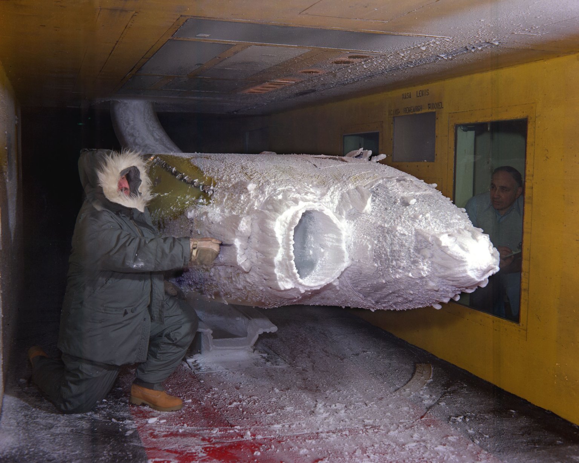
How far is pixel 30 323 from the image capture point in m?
4.19

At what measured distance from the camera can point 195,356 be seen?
3.70 metres

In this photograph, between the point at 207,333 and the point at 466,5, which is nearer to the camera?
the point at 466,5

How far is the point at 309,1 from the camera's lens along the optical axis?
221 centimetres

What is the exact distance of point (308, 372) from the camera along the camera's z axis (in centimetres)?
360

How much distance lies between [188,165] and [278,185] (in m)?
0.86

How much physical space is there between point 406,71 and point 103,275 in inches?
97.1

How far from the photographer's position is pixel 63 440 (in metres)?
2.51

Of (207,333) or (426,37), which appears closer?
(426,37)

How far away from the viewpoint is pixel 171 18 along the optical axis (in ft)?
8.06

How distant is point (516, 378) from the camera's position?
11.0 ft

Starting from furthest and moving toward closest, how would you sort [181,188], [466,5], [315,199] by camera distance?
[181,188]
[315,199]
[466,5]

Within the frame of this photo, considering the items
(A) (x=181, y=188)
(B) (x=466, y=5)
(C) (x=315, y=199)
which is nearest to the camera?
(B) (x=466, y=5)

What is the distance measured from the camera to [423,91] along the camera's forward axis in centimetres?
414

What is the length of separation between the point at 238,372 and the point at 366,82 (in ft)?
8.11

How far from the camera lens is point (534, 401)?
127 inches

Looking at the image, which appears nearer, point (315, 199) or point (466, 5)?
point (466, 5)

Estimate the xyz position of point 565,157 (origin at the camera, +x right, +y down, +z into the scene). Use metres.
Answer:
(1.61, -0.43, 2.99)

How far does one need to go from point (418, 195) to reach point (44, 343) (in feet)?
9.45

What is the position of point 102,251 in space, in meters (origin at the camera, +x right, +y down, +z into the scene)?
(-0.94, 0.10, 2.59)

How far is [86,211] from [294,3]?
1.47m

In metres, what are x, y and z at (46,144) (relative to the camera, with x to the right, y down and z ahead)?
(-3.56, -1.28, 7.52)

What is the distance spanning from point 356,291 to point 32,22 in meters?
2.14
